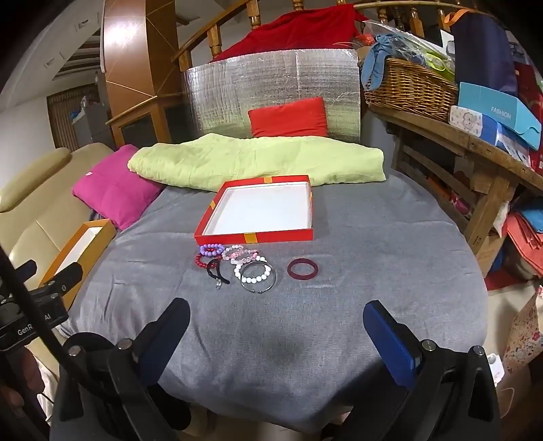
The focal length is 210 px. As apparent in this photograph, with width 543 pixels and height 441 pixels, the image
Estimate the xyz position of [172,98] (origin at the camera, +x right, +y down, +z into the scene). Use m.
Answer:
(-0.592, -0.812, 0.894)

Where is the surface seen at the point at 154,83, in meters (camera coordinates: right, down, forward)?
(-0.643, -0.826, 0.737)

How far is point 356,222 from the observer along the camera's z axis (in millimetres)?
460

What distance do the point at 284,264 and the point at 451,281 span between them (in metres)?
0.341

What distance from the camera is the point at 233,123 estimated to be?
107.3 cm

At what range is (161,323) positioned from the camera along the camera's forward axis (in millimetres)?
78

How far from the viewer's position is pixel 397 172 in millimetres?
677

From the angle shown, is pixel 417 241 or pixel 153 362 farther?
pixel 417 241

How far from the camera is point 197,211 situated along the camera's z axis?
1.916ft

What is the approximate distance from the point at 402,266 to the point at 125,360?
415 mm

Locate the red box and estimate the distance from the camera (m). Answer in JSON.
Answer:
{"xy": [260, 234], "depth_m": 0.422}

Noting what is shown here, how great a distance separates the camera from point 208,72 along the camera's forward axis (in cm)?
84.4

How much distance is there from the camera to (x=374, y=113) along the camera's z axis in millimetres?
903

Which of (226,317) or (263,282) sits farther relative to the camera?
(263,282)

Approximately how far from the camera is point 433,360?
51 mm

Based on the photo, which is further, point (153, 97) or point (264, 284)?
point (153, 97)

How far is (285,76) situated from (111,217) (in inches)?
41.17

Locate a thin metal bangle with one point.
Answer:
(272, 278)

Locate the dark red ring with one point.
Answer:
(303, 269)

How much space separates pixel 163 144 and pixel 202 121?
49.7 centimetres

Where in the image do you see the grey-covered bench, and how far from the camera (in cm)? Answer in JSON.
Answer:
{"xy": [356, 258], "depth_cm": 37.3}
